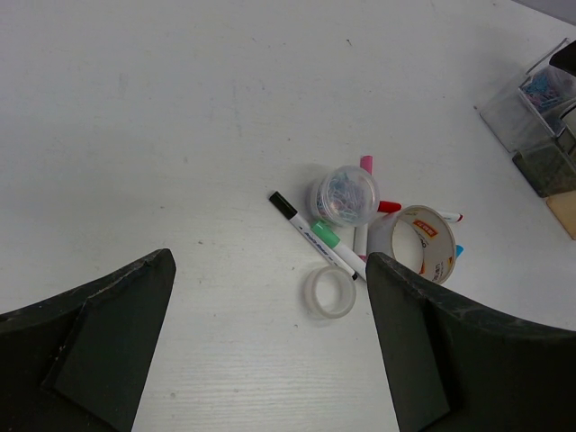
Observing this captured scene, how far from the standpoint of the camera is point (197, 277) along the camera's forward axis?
0.32 meters

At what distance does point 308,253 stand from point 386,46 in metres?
0.30

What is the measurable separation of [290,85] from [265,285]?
0.725ft

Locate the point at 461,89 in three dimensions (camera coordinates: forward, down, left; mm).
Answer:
(488, -181, -251)

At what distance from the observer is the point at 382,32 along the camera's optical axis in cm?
45.8

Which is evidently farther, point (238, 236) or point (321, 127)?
point (321, 127)

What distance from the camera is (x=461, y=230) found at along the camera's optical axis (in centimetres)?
43.7

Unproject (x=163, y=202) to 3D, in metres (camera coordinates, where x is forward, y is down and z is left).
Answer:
(0.324, -0.016, 0.108)

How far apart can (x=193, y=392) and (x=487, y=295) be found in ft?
1.18

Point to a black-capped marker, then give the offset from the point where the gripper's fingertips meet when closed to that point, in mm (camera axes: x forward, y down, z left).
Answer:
(301, 223), offset (207, -12, -26)

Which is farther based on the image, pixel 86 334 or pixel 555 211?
pixel 555 211

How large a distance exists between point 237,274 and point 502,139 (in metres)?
0.41

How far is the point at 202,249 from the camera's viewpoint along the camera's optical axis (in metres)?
0.33

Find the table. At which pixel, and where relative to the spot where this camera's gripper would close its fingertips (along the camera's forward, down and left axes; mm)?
(135, 109), offset (182, -121, 132)

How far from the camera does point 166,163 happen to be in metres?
0.33

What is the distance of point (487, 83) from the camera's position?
0.51 meters

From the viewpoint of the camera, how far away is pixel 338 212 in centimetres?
33.6

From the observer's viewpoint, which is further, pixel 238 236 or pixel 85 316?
pixel 238 236

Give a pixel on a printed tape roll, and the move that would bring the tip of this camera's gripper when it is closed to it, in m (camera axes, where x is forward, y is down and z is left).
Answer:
(423,242), offset (0.260, 0.010, -0.171)

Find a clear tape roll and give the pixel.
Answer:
(329, 292)

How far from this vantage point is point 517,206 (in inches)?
18.91
